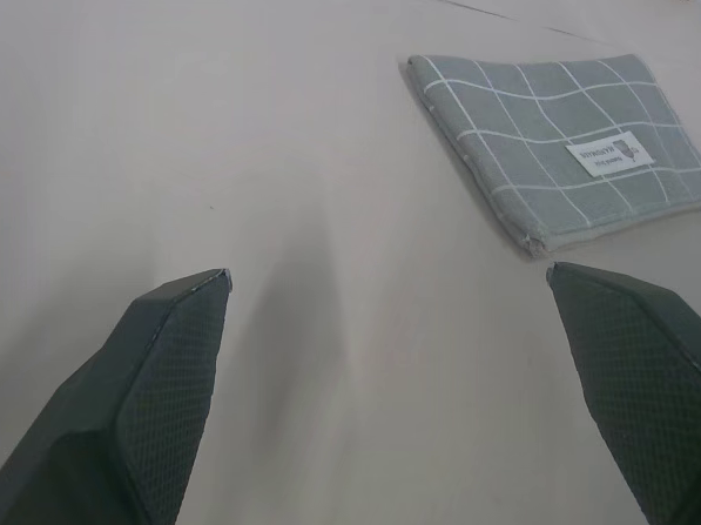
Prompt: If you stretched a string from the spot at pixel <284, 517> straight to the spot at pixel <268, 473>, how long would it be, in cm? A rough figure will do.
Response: 1 cm

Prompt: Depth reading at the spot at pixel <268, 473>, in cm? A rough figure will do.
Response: 11 cm

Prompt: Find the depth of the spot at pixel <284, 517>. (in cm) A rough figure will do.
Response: 11 cm

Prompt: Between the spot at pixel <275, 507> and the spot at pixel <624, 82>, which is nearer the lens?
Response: the spot at pixel <275, 507>

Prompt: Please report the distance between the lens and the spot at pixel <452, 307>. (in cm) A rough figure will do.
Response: 16 cm

